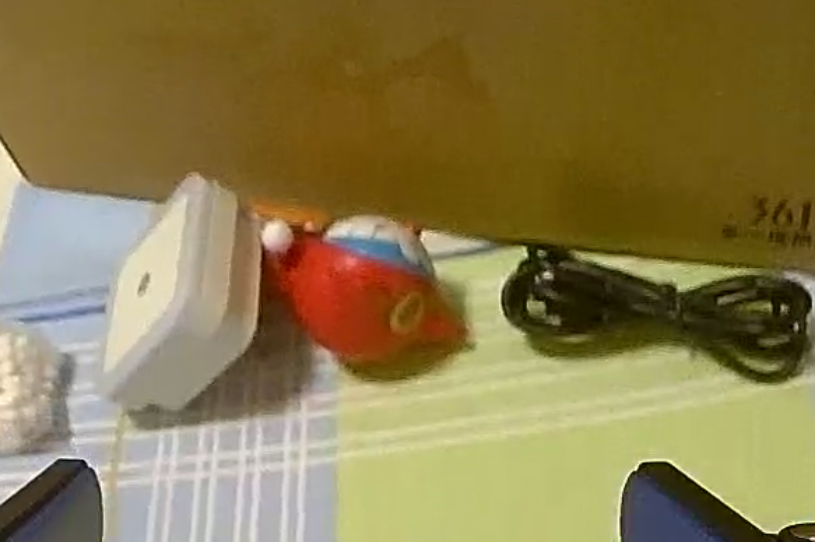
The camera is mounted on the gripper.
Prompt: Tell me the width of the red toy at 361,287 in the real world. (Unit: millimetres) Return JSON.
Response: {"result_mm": 45}

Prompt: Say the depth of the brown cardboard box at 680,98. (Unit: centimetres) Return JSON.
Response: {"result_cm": 28.1}

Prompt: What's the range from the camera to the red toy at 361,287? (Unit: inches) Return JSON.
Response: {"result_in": 12.2}

